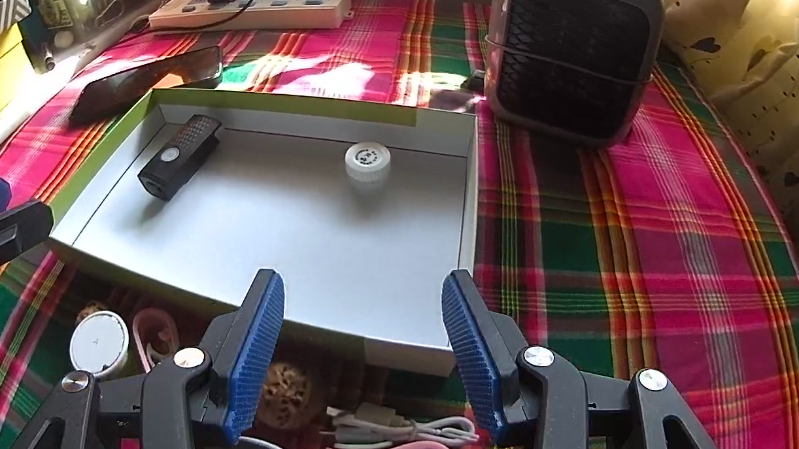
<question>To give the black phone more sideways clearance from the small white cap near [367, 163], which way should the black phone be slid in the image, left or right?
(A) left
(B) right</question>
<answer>A</answer>
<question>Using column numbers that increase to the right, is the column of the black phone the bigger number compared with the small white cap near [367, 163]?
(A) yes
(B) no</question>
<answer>B</answer>
